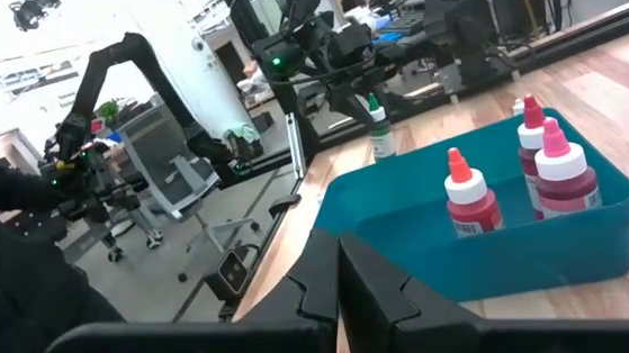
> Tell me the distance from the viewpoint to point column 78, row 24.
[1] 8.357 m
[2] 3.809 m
2
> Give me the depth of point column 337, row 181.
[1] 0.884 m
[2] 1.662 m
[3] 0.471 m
3
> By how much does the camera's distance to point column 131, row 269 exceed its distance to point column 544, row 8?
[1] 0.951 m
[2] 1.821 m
2
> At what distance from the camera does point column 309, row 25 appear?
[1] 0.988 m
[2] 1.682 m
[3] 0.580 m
3
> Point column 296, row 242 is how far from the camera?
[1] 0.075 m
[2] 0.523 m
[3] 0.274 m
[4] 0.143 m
2
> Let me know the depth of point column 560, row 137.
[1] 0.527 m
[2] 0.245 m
2
